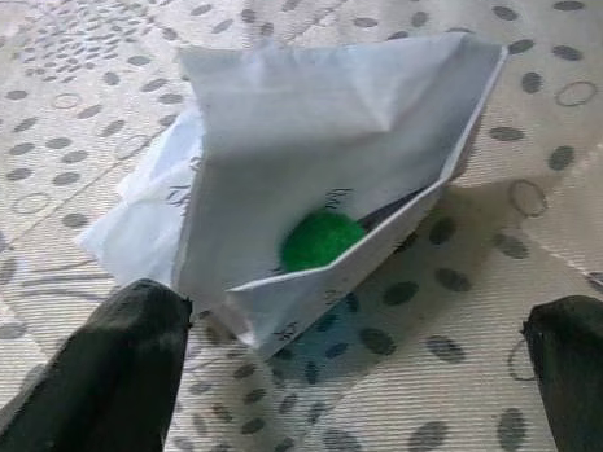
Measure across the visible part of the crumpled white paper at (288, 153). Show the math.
Physical size: about 5.1 cm
Edge pixels: (198, 104), (417, 223)
Size in the image = sqrt((417 - 198)^2 + (223 - 104)^2) = 249 px
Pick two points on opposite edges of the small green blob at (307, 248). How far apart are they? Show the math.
Physical size: about 1.9 cm
Edge pixels: (282, 268), (348, 216)
Size in the image = sqrt((348 - 282)^2 + (268 - 216)^2) = 84 px
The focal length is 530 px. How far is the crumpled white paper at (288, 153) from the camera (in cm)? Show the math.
Depth = focal length * physical size / size in the image = 530 * 5.1 / 249 = 10.9 cm
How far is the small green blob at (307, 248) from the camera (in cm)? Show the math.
Depth = focal length * physical size / size in the image = 530 * 1.9 / 84 = 12.0 cm
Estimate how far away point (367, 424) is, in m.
0.101
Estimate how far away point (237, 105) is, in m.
0.100
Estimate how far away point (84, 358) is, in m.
0.068
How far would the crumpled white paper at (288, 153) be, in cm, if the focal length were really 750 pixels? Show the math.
Depth = focal length * physical size / size in the image = 750 * 5.1 / 249 = 15.4 cm
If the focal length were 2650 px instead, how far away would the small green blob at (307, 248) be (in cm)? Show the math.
Depth = focal length * physical size / size in the image = 2650 * 1.9 / 84 = 59.9 cm
